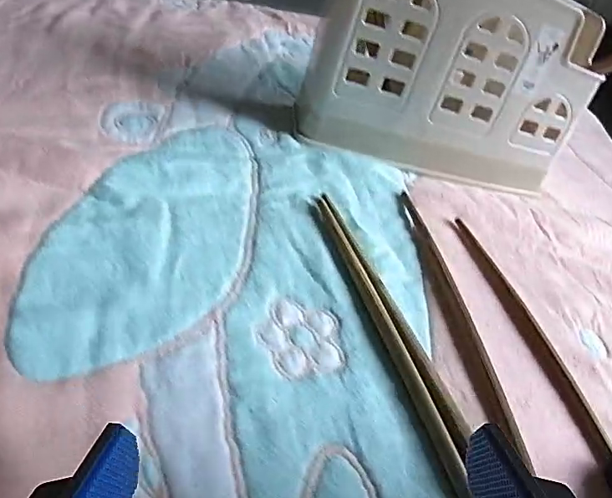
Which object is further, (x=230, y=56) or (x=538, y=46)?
(x=230, y=56)

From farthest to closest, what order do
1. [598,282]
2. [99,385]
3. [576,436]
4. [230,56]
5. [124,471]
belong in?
1. [230,56]
2. [598,282]
3. [576,436]
4. [99,385]
5. [124,471]

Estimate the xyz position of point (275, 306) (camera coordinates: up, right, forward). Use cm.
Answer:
(-2.5, -1.3, 22.1)

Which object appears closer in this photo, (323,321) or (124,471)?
(124,471)

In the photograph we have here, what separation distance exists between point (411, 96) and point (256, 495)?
0.243m

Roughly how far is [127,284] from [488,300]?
0.179 m

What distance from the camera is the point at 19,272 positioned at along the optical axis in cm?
19.5

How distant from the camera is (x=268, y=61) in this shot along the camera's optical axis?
42.3 centimetres

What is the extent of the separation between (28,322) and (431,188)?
0.246 meters

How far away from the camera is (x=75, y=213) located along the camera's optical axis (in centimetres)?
22.9

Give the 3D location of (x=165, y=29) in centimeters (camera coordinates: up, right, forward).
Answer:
(20.3, -12.8, 43.3)

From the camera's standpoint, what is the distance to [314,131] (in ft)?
1.064

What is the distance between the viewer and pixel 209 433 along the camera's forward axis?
0.554 ft

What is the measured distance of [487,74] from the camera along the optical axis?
0.292 m

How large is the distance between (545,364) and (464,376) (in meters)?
0.053

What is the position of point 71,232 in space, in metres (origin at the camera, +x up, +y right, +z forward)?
(0.009, -0.107, 0.219)

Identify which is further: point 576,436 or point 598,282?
point 598,282

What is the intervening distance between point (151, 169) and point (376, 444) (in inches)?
7.08

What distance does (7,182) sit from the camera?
0.232m

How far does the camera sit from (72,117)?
289 mm

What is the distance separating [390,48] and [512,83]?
3.23 inches

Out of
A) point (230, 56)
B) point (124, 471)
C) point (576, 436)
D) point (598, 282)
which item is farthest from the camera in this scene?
point (230, 56)

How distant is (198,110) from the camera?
329 millimetres
